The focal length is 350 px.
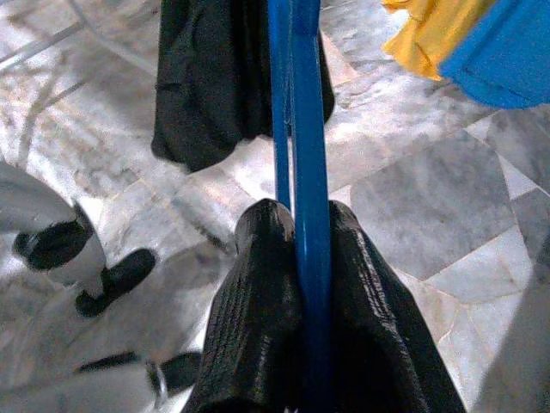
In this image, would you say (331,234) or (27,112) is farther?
(27,112)

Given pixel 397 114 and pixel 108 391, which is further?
pixel 397 114

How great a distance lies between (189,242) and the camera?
0.808 metres

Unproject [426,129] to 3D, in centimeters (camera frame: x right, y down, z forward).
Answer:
(42.7, -21.5, 97.2)

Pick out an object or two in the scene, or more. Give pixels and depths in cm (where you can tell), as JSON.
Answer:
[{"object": "black garment", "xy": [205, 78]}, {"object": "blue bar", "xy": [305, 172], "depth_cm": 7.2}]

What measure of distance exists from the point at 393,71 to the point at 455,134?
267mm

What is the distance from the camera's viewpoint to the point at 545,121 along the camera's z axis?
0.996 metres

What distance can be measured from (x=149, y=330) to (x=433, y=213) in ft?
2.383

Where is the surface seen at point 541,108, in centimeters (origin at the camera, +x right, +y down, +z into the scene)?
(78.4, -28.6, 101.1)

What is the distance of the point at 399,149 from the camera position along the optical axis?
94.1cm

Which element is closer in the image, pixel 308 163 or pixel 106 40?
pixel 308 163

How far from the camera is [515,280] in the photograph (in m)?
0.821

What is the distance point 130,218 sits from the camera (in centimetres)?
83.1

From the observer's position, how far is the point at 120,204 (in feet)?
2.772

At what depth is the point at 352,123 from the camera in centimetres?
96.5

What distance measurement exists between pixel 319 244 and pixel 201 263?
0.754 metres

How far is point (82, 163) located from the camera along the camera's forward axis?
0.886 metres
